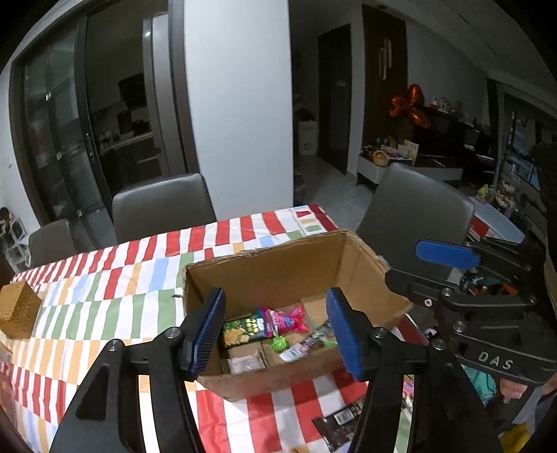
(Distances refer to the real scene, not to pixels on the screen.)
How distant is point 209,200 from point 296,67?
3638 millimetres

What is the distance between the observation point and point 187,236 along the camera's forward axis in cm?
55.3

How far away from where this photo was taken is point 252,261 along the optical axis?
0.272 metres

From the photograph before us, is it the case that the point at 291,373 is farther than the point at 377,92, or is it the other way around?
the point at 377,92

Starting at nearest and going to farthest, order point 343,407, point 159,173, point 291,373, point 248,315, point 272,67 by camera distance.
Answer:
point 291,373, point 343,407, point 248,315, point 272,67, point 159,173

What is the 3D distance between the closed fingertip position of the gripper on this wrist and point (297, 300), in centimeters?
24.7

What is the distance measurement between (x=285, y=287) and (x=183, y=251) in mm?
307

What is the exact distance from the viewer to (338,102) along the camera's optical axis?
2445 mm

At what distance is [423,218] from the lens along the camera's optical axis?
573mm

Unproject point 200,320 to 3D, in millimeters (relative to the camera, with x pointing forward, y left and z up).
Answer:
(85, 33, -37)

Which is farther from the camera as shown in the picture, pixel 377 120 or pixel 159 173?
pixel 159 173

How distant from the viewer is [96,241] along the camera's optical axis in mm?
1354

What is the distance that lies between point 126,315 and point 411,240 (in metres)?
0.836

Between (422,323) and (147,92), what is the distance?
1.883 m

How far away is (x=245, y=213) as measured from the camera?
148.7 centimetres

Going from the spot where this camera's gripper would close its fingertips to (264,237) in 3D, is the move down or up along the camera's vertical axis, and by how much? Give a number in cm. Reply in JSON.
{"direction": "up", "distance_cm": 3.4}

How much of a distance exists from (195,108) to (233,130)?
269mm

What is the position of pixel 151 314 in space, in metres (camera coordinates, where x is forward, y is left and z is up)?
(0.353, 0.246, -0.154)

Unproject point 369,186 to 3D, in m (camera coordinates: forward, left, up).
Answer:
(2.370, -1.139, 0.610)

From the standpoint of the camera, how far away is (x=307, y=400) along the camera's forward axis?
0.236 m

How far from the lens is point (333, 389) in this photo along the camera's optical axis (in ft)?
0.808

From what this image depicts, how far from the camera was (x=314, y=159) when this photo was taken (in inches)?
128.95

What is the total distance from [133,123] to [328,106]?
121.69 inches

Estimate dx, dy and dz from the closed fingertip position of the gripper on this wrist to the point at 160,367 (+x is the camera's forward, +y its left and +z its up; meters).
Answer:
(-0.076, 0.038, -0.009)

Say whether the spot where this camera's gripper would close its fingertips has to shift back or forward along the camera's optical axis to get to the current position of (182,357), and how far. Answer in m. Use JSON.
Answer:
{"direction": "back", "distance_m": 0.067}

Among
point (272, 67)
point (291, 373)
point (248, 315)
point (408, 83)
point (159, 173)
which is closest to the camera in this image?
point (291, 373)

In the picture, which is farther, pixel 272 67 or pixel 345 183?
pixel 345 183
